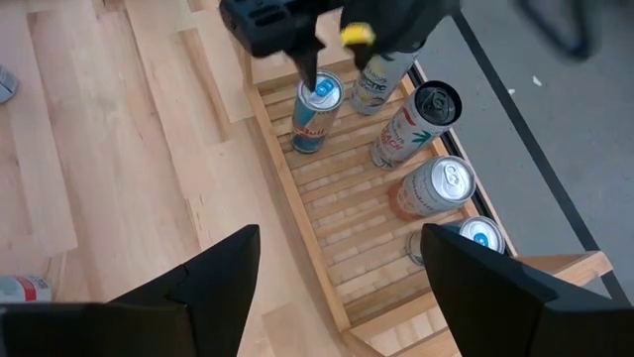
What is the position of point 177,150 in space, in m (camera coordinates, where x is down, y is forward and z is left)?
(-0.043, 0.457, 0.193)

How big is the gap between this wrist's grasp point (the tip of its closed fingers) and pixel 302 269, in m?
0.343

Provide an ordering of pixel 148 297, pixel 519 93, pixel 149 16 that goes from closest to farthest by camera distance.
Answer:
pixel 148 297 → pixel 149 16 → pixel 519 93

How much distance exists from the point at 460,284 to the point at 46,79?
59.1 centimetres

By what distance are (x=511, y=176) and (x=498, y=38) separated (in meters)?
0.737

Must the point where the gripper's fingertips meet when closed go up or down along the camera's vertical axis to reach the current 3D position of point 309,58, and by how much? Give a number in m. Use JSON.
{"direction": "up", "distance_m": 0.118}

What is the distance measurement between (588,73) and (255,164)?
2004 mm

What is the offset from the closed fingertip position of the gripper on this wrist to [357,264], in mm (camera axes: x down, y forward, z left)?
(96, 334, -49)

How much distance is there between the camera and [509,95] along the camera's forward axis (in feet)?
5.099

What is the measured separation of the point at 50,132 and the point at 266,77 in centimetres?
30.8

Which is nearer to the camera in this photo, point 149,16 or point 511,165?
point 149,16

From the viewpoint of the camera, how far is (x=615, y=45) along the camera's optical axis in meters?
1.739

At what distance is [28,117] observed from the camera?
44.1 cm

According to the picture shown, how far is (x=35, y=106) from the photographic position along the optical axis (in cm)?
44.7

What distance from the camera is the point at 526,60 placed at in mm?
1625

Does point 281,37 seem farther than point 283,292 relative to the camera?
No

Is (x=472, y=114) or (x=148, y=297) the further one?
(x=472, y=114)

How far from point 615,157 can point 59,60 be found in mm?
2141

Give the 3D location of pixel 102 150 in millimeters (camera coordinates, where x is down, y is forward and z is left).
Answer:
(-42, 443, 292)

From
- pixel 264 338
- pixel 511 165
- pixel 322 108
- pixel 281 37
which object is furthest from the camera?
pixel 511 165

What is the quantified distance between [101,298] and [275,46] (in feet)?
1.236

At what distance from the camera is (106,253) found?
40.8 cm

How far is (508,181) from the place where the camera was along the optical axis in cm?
142.9

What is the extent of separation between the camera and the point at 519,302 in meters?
0.062

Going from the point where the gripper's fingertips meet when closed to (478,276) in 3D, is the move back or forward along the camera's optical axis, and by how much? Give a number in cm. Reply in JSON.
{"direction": "back", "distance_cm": 3.4}

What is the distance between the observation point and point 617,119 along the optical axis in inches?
63.60

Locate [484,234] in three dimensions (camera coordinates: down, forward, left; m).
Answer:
(0.056, 0.336, -0.179)
